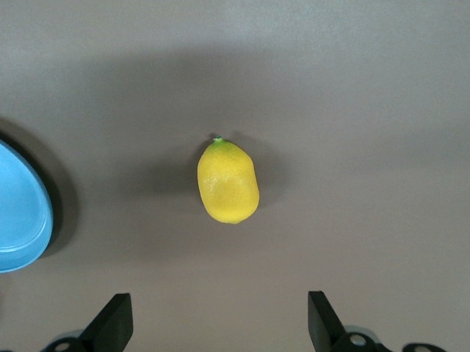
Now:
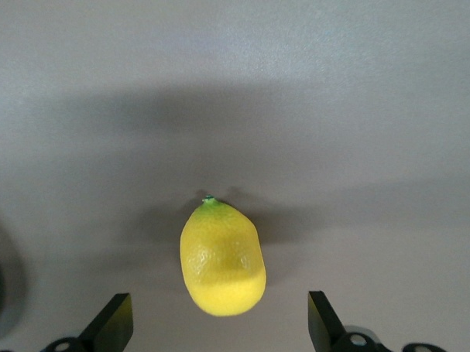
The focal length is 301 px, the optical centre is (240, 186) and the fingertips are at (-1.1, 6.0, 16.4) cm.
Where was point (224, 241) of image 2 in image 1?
[230, 166]
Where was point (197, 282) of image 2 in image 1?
[210, 196]
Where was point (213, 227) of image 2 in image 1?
[222, 157]
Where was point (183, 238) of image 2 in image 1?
[200, 165]
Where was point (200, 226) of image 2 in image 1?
[212, 156]
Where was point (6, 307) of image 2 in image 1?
[64, 224]
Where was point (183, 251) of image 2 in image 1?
[200, 174]
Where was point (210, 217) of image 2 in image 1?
[220, 150]
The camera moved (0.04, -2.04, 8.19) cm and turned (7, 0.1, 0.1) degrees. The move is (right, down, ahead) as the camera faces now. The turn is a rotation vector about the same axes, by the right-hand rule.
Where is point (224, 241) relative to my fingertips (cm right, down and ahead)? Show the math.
Same point in image 1: (230, 166)
Lens distortion: small
With the camera's turn undone = (230, 166) rotated by (-7, -0.1, -0.1) degrees = (229, 203)
Parallax in y = 203 − 241 = -38 px
Pixels from centre = 203 − 186 = 17 px
Depth = (focal length × move down − pixels from centre × move ahead) / parallax = (301 × (-2.04) − 17 × 8.19) / (-38) = (-614.04 − 139.23) / (-38) = -753.27 / (-38) = 19.8 cm
Right of the camera = (x − centre x) × depth / focal length = (224 − 240) × 19.8 / 301 = -1.1 cm
Down from the camera = (y − centre y) × depth / focal length = (241 − 186) × 19.8 / 301 = 3.6 cm
From the fingertips = (right, down, depth) − fingertips = (-1.1, 3.6, 19.8) − (-1.1, 6.0, 16.4) = (0.0, -2.4, 3.4) cm
Is that point where the fingertips would close? no
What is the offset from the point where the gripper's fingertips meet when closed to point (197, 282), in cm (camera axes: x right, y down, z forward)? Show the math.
Same point in image 1: (210, 196)
Lens distortion: small
With the camera's turn undone = (210, 196) rotated by (-7, -0.1, -0.1) degrees = (209, 233)
Parallax in y = 233 − 282 = -49 px
Pixels from centre = 233 − 186 = 47 px
Depth = (focal length × move down − pixels from centre × move ahead) / parallax = (301 × (-2.04) − 47 × 8.19) / (-49) = (-614.04 − 384.93) / (-49) = -998.97 / (-49) = 20.4 cm
Right of the camera = (x − centre x) × depth / focal length = (197 − 240) × 20.4 / 301 = -2.9 cm
Down from the camera = (y − centre y) × depth / focal length = (282 − 186) × 20.4 / 301 = 6.5 cm
From the fingertips = (right, down, depth) − fingertips = (-2.9, 6.5, 20.4) − (-1.1, 6.0, 16.4) = (-1.8, 0.5, 4.0) cm
Is that point where the fingertips would close? no
